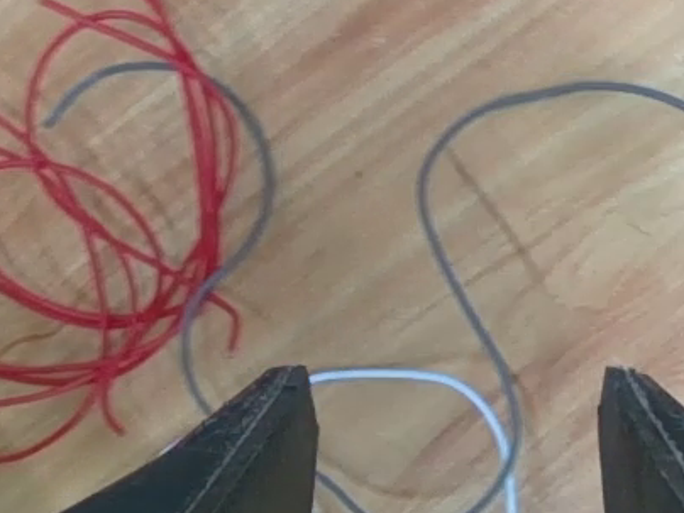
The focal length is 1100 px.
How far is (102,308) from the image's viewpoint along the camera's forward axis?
0.290 metres

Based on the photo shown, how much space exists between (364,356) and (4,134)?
0.111 m

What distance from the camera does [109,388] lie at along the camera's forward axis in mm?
292

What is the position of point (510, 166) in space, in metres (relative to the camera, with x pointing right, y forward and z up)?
(0.041, 0.258, 0.021)

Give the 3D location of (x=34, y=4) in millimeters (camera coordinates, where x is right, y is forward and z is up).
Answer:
(-77, 289, 64)

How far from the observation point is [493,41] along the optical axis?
25.6cm

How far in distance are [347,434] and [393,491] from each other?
0.018m

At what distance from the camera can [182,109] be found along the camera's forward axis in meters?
0.280

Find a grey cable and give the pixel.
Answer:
(586,87)

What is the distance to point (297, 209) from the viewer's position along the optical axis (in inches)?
10.77

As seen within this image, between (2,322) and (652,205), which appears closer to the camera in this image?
(652,205)

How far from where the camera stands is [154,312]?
0.286m

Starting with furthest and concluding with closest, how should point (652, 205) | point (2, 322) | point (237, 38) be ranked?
point (2, 322) → point (237, 38) → point (652, 205)

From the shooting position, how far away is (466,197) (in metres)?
0.261

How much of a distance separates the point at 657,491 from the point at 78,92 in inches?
8.60

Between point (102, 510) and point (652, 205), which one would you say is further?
point (652, 205)

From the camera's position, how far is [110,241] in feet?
0.946

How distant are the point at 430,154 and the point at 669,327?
0.070 m
